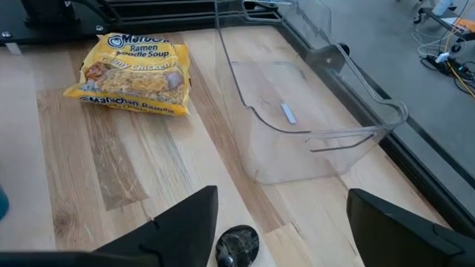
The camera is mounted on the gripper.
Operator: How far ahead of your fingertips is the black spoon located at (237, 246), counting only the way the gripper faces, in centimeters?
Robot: 11.8
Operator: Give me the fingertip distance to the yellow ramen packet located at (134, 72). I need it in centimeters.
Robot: 29.3
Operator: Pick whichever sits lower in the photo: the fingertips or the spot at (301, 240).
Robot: the spot at (301, 240)
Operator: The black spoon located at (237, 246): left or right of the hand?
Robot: left
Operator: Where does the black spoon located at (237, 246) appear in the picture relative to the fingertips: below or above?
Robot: below
